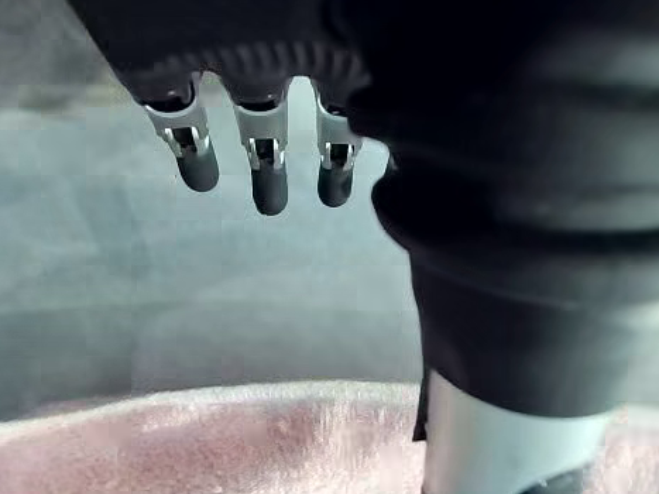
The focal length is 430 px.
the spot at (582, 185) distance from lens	5.0 cm
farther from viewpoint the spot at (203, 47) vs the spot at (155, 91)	the spot at (155, 91)
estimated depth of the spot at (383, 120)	6.0 cm
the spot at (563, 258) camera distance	5.3 cm
